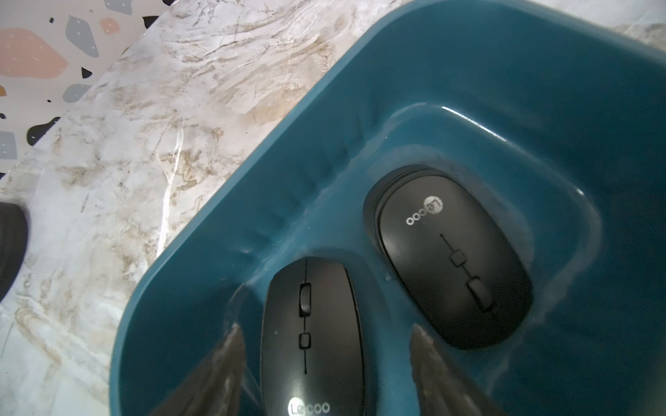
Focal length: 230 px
what sideways move puts the gripper in line with the teal bin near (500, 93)?
A: left: 9.8cm
B: right: 9.8cm
Answer: B
what sideways move puts the gripper in line with the black mouse near (449, 253)?
A: right: 5.9cm
B: left: 5.9cm
Answer: A
Question for the scene: gripper goes 19cm ahead in its facing direction — is the teal bin still beyond it?
A: Yes
B: No
Answer: B
How far must the jaws travel forward to reach the level of the black mouse near (449, 253)?
A: 3.1cm
B: 4.8cm
Answer: A
